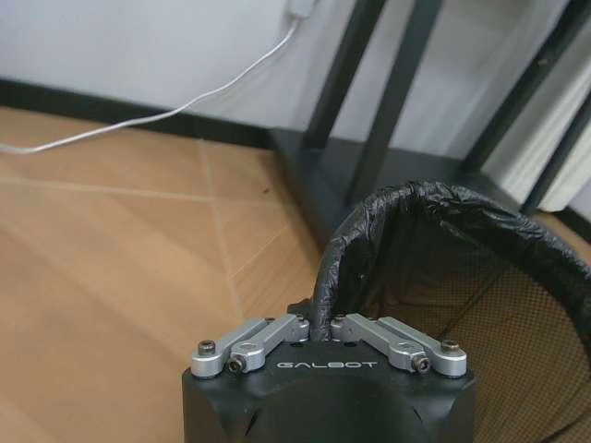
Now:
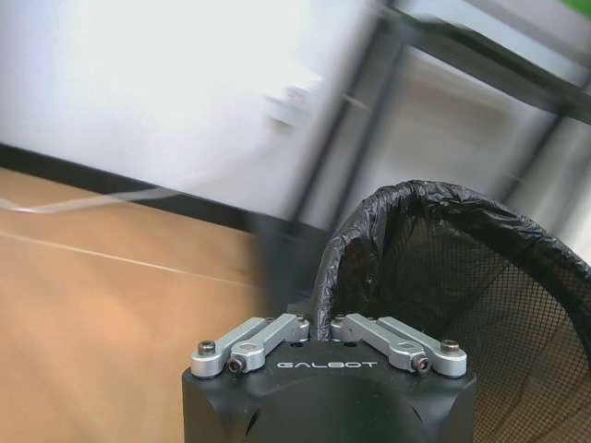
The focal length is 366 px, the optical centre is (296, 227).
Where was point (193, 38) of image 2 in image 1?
out of view
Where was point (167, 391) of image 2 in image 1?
hidden
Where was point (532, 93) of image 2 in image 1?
out of view
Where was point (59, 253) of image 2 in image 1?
[207, 200]
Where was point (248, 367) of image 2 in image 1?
moved
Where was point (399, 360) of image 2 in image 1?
moved
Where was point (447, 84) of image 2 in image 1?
out of view
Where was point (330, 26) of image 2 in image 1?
out of view
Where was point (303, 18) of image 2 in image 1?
out of view
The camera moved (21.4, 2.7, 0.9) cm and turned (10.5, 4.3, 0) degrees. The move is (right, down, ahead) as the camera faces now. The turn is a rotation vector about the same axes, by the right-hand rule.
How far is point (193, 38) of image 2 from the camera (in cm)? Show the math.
Match in image 1: out of view, so can't triangulate
Depth by eye ≈ 74.5 cm
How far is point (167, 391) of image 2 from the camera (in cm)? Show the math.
Match in image 1: hidden, so can't triangulate
Depth by eye ≈ 51.4 cm
